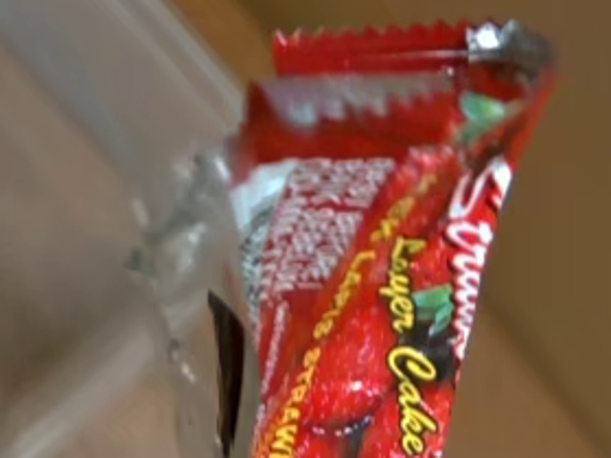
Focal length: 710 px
Guess how far the point at column 114, row 367 is from the lens.
=> The distance from the camera to the point at column 114, row 367 is 34.0 cm.
Estimate the camera's range to the point at column 71, row 88.
=> The camera sees the point at column 71, row 88 at a depth of 37.7 cm.
What's the straight distance from the point at column 185, row 23 over to the point at column 206, row 53?
=> As the crow flies, the point at column 185, row 23 to the point at column 206, row 53 is 2.2 cm.
how far away is the point at column 51, row 53 from the camera in this shot
=> Measured from the camera, the point at column 51, row 53 is 37.8 cm away.
Report the depth value at the point at column 607, row 264.
=> Relative to the camera, the point at column 607, row 264 sits at a depth of 40.8 cm.
What distance separates the point at column 185, row 23 from the camera?
=> The estimated depth of the point at column 185, row 23 from the camera is 42.9 cm.
Judge whether the point at column 206, row 53 lies more than 27 cm away from the camera.
=> yes
What's the distance to the point at column 489, row 349 from the camera position?
=> The point at column 489, row 349 appears at a camera distance of 46.7 cm.
